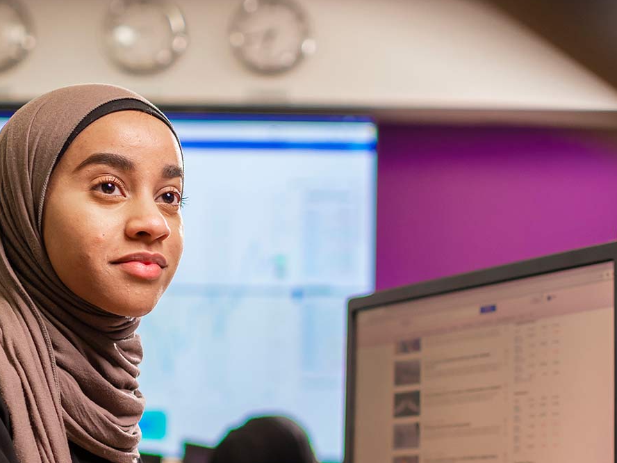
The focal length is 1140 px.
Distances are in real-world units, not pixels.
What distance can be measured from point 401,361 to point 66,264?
22.7 inches

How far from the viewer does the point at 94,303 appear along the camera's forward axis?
123cm

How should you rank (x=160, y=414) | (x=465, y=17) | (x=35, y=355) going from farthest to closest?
1. (x=160, y=414)
2. (x=35, y=355)
3. (x=465, y=17)

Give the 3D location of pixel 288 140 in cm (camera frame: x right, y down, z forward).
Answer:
(-9, -39, 488)

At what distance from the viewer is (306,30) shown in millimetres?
4803

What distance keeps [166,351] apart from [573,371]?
3496mm

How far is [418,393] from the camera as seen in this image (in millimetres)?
1579

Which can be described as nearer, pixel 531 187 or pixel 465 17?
pixel 465 17

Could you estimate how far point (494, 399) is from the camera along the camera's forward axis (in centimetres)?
146

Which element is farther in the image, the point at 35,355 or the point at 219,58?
the point at 219,58

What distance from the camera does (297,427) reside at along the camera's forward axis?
116 inches

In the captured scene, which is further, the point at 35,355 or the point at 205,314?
the point at 205,314

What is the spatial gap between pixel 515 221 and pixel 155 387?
1.69 meters

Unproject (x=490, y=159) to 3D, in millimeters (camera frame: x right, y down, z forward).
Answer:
(776, -308, 5014)

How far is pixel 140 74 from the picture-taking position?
4782 millimetres

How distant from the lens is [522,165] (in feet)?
16.4

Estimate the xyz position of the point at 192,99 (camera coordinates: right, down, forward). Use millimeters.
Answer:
(-487, -558, 4789)

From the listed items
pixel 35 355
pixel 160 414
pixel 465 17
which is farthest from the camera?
pixel 160 414

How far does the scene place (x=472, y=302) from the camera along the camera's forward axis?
1.53 metres

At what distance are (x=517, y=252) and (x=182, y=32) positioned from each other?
1.70m

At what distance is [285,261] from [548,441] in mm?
3486

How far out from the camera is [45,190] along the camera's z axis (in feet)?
4.10

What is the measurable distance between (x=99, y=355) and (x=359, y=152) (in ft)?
12.2
